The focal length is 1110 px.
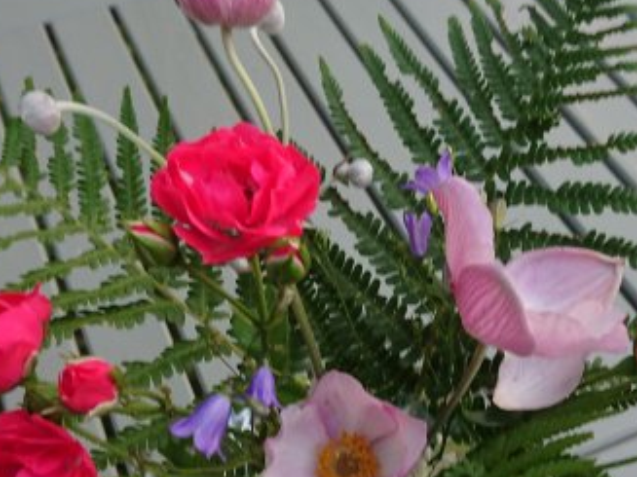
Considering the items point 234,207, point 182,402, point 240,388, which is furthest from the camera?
point 182,402

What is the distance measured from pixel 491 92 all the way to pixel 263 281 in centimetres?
20

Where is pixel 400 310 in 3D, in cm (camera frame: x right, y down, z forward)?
(4, 4, 58)

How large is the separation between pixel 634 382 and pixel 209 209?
0.74 feet

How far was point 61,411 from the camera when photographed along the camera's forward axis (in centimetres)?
48

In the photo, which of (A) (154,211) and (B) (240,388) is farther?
(A) (154,211)

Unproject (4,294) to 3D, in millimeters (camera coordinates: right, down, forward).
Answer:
(-134, 24, 476)

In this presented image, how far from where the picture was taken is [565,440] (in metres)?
0.51

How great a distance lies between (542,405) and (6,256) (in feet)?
2.55

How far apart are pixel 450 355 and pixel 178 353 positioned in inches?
6.3

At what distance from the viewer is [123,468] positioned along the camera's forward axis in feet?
2.20

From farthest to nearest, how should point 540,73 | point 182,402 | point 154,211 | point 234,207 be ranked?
point 182,402
point 154,211
point 540,73
point 234,207

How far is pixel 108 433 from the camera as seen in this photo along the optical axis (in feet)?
3.26

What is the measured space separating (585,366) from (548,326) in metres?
0.09

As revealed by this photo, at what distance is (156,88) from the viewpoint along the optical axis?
1326mm

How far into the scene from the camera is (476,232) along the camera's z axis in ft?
1.47

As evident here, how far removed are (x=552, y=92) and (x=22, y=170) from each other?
340 mm

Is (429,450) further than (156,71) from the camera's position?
No

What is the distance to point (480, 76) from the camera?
638 millimetres

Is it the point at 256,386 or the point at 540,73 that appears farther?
the point at 540,73

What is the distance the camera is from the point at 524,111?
632mm

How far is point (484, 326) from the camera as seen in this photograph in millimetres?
440

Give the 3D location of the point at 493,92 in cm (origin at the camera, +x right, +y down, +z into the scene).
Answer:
(10, -8, 63)
